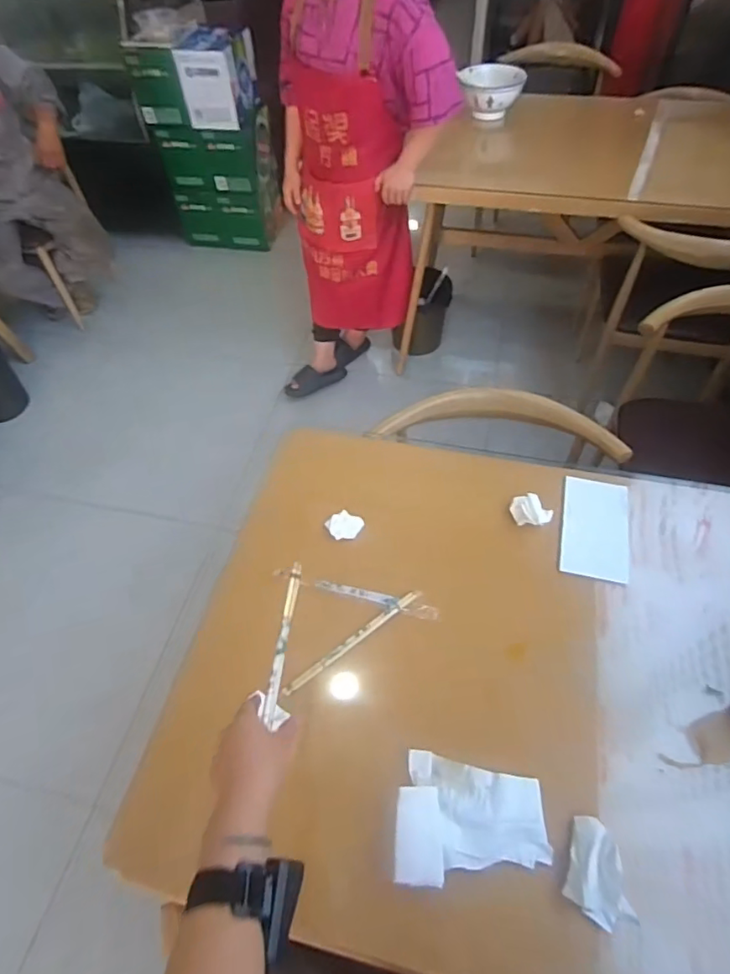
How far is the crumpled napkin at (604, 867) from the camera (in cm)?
58.8
